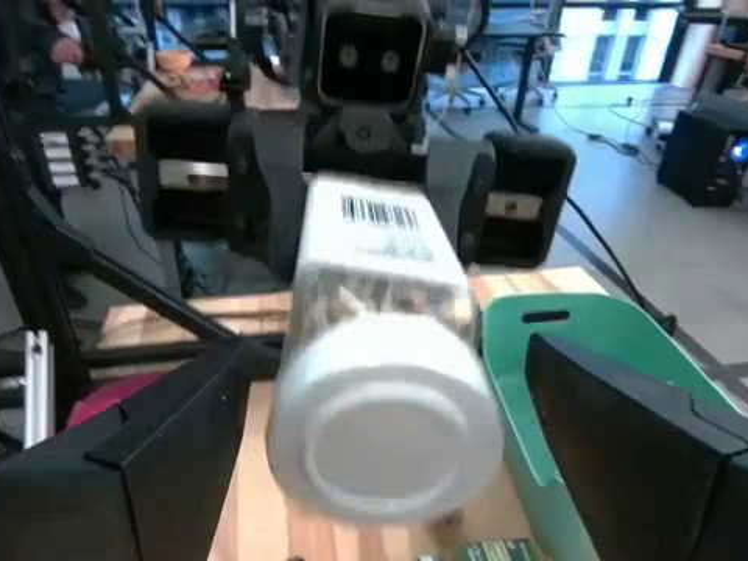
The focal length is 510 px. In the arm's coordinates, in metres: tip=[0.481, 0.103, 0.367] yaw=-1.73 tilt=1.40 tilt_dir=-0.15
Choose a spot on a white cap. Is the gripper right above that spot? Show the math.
White cap: at (385, 433)
Spot straight below the gripper: (402, 364)
Error right in the image ~ -0.005 m
Error up in the image ~ -0.022 m
Image right, in the arm's axes = (cos(yaw), sin(yaw)) = (cos(-1.73), sin(-1.73)) = (-0.159, -0.987)
Image up, in the arm's axes = (-sin(yaw), cos(yaw)) = (0.987, -0.159)
Move = error right * image right + error up * image up = -0.005 * (-0.159, -0.987) + (-0.022) * (0.987, -0.159) = (-0.021, 0.008) m
Target = tip + move = (0.481, 0.103) + (-0.021, 0.008) = (0.460, 0.111) m
Distance to move = sqrt((-0.021)**2 + 0.008**2) = 0.022 m
Lined up (within 0.02 m)? 0.022 >= 0.02, so no
